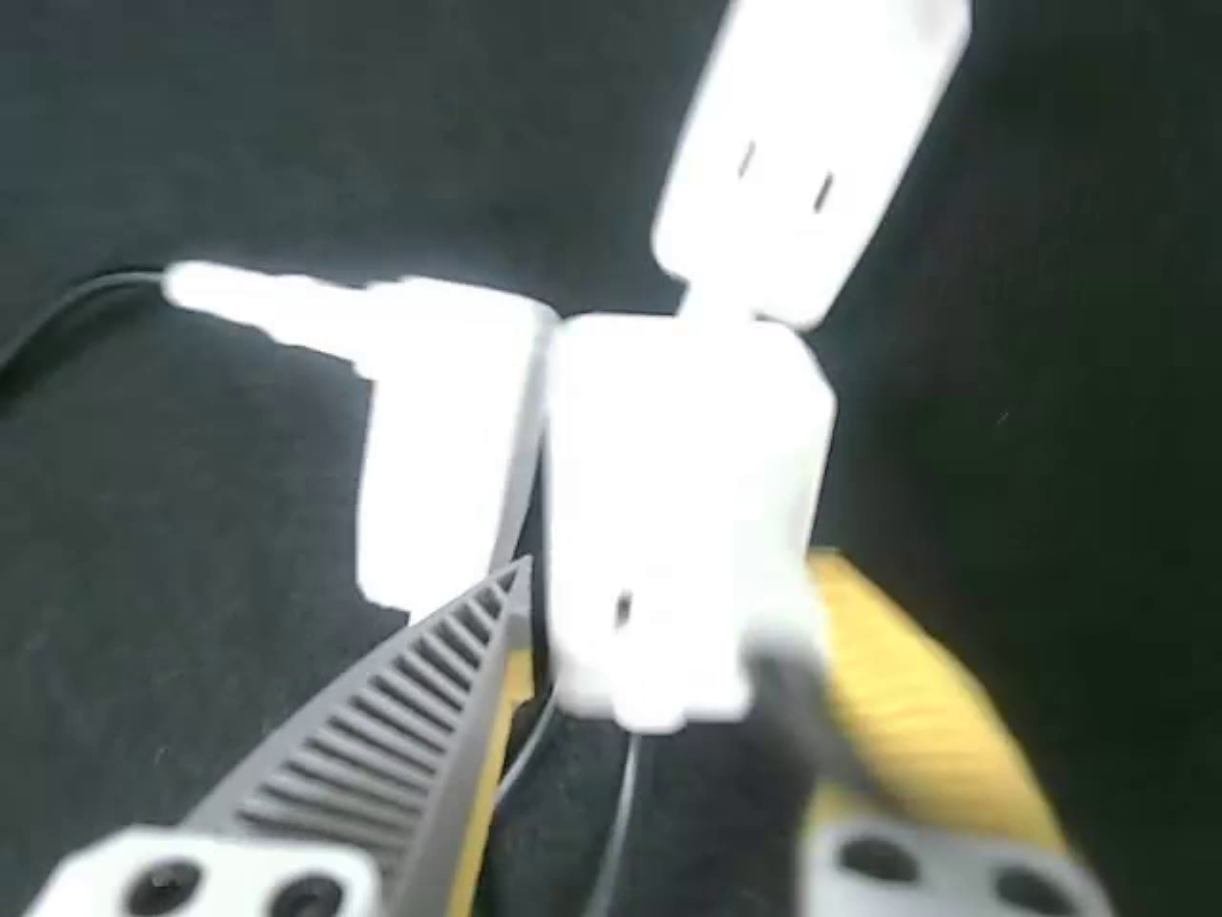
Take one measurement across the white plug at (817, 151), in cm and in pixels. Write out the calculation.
Real size ≈ 3.0 cm
Endpoints: (696, 105), (897, 183)
Size in the image = √((897 − 696)² + (183 − 105)²) = 216 px
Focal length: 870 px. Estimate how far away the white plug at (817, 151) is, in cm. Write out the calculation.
Distance = focal length × real size / size in the image = 870 × 3.0 / 216 = 12.1 cm
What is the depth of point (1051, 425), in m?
0.140
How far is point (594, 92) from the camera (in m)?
0.134
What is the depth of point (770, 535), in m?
0.104
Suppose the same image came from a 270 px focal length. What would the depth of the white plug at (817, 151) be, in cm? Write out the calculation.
Distance = focal length × real size / size in the image = 270 × 3.0 / 216 = 3.8 cm
